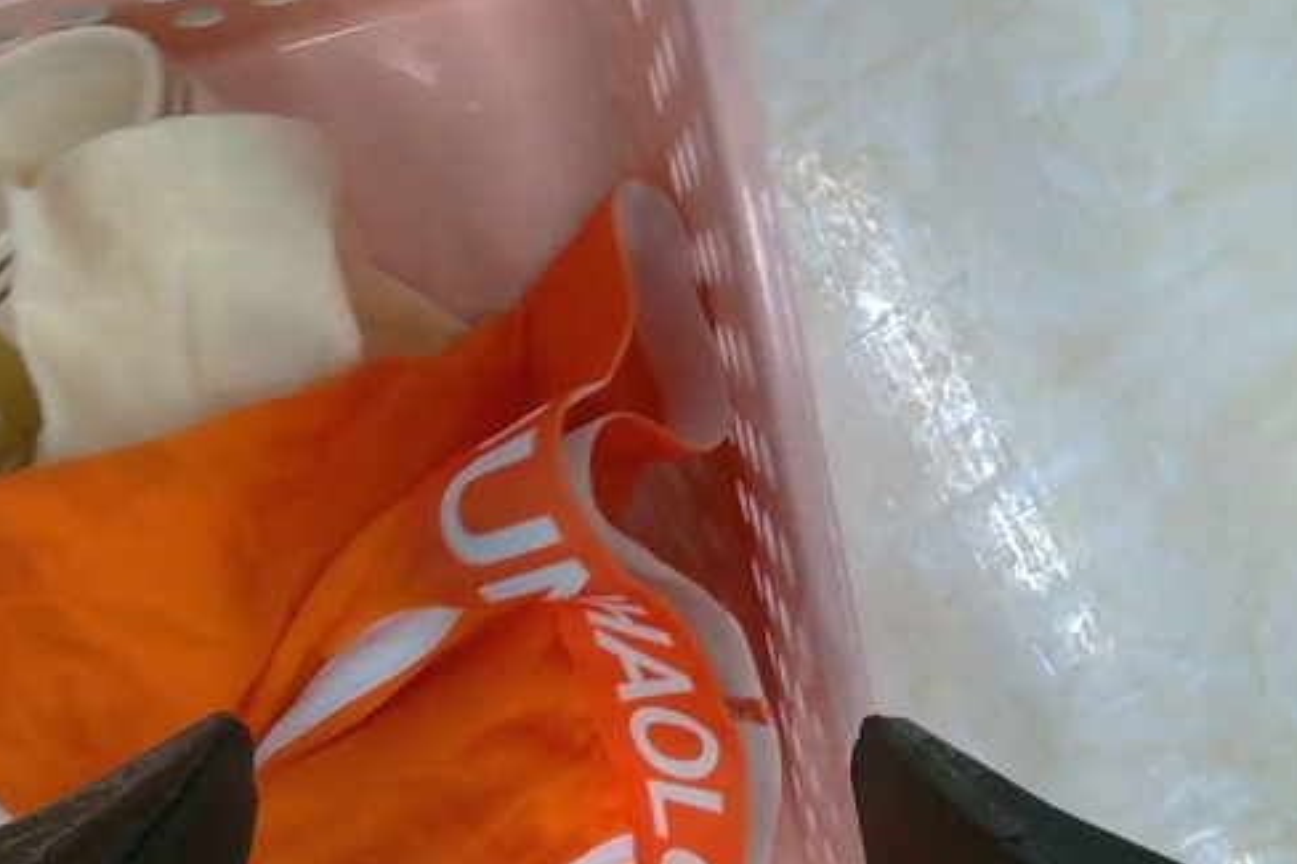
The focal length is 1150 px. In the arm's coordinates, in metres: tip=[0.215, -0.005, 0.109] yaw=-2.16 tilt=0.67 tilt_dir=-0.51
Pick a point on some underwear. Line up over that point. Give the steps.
Underwear: pixel (445, 703)
Going straight down, the gripper lands at: (583, 639)
Error right in the picture: about -0.024 m
Error up in the picture: about -0.011 m
Picture right, in the arm's axes = (cos(yaw), sin(yaw)) = (cos(-2.16), sin(-2.16)) = (-0.556, -0.831)
Picture up, in the arm's axes = (-sin(yaw), cos(yaw)) = (0.831, -0.556)
Move = error right * picture right + error up * picture up = -0.024 * (-0.556, -0.831) + (-0.011) * (0.831, -0.556) = (0.004, 0.026) m
Target = tip + move = (0.215, -0.005) + (0.004, 0.026) = (0.219, 0.021) m
Distance to move = sqrt(0.004^2 + 0.026^2) = 0.026 m
Lined up before moving (within 0.02 m)? 0.026 >= 0.02, so no
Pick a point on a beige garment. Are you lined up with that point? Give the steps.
Beige garment: pixel (102, 277)
Going straight down, the gripper lands at: (583, 639)
Error right in the picture: about -0.080 m
Error up in the picture: about 0.061 m
Picture right, in the arm's axes = (cos(yaw), sin(yaw)) = (cos(-2.16), sin(-2.16)) = (-0.556, -0.831)
Picture up, in the arm's axes = (-sin(yaw), cos(yaw)) = (0.831, -0.556)
Move = error right * picture right + error up * picture up = -0.080 * (-0.556, -0.831) + 0.061 * (0.831, -0.556) = (0.095, 0.033) m
Target = tip + move = (0.215, -0.005) + (0.095, 0.033) = (0.310, 0.028) m
Distance to move = sqrt(0.095^2 + 0.033^2) = 0.101 m
Lined up (within 0.02 m)? 0.101 >= 0.02, so no
